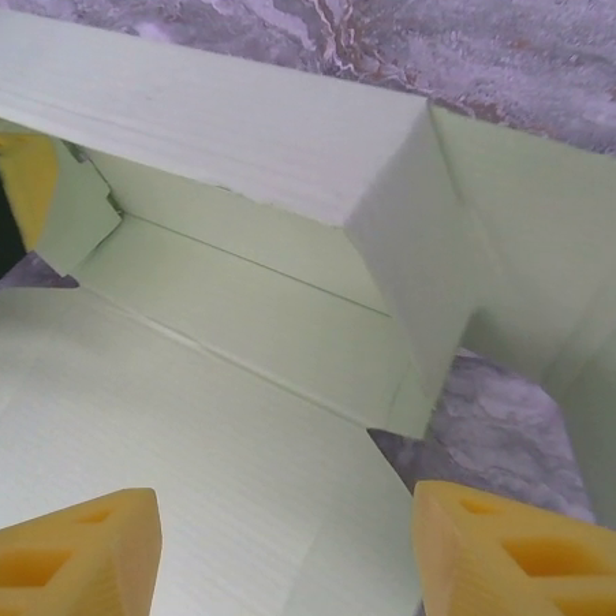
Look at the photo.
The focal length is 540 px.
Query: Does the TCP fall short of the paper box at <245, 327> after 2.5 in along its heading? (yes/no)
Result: Yes
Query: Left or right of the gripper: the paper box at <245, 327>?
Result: Left
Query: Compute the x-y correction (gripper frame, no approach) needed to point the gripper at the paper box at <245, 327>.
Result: Left 0.6 in, down 1.2 in
